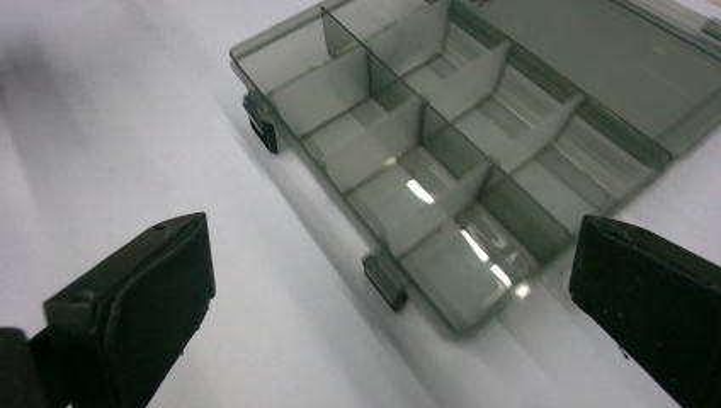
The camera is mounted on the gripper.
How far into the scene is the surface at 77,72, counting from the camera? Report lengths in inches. approx. 10.7 inches
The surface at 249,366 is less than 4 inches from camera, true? no
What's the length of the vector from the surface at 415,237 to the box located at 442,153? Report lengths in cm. approx. 5.2 centimeters
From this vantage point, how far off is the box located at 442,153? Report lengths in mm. approx. 203 millimeters
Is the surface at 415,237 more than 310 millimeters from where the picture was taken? no
